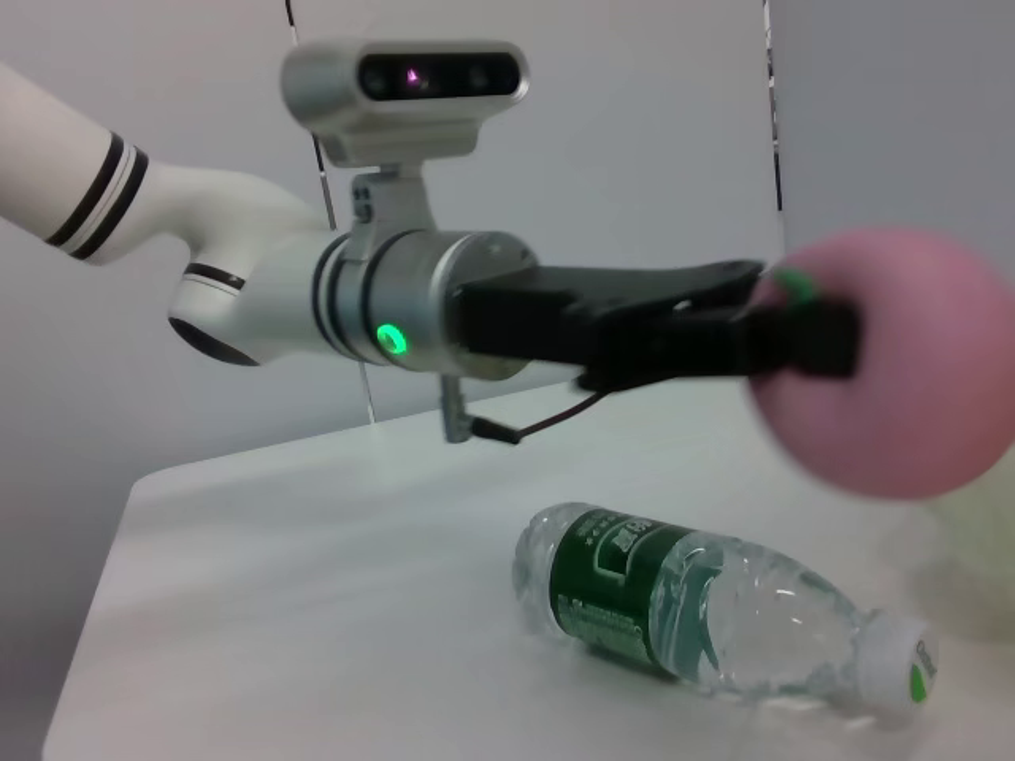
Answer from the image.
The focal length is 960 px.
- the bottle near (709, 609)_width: 5.9 centimeters
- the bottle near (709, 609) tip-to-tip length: 17.7 centimeters
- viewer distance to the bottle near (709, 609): 36.6 centimeters
